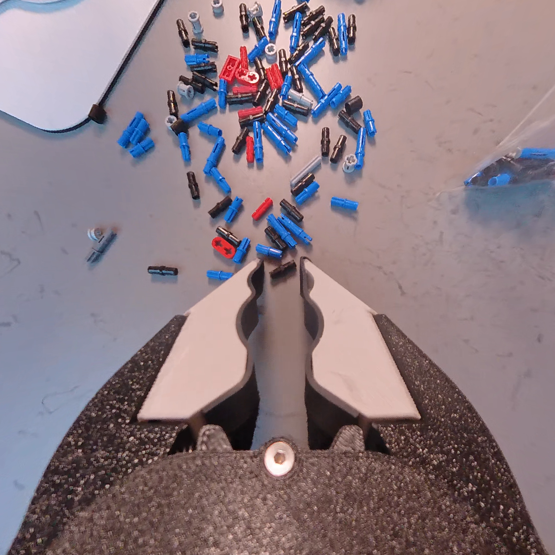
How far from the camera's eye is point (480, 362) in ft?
0.452

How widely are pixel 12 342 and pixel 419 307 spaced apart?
0.784ft

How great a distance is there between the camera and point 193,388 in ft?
0.227

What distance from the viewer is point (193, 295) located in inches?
6.21

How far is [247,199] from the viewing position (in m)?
0.165

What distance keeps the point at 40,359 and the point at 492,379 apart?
256 mm

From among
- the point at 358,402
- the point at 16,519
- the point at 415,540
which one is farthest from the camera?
the point at 16,519

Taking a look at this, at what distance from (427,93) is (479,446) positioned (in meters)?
0.193

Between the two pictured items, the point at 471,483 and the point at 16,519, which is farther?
the point at 16,519

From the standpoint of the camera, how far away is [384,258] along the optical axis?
152mm

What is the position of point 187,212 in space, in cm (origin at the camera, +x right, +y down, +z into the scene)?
(-5.5, -3.9, 16.7)

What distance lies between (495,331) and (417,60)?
171 mm

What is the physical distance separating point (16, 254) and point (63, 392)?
0.090m

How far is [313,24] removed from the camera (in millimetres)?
174

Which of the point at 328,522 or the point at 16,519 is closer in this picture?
the point at 328,522

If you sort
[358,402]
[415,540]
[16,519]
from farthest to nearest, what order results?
[16,519]
[358,402]
[415,540]

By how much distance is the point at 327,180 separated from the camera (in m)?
0.163

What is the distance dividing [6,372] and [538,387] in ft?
0.983

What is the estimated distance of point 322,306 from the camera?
0.328 ft

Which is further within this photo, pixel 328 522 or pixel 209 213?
pixel 209 213

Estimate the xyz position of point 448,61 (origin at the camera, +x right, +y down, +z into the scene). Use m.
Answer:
(0.107, -0.133, 0.168)

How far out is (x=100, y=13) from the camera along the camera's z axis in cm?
18.9

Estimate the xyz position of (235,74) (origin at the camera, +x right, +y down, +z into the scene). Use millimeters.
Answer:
(-25, -126, 174)
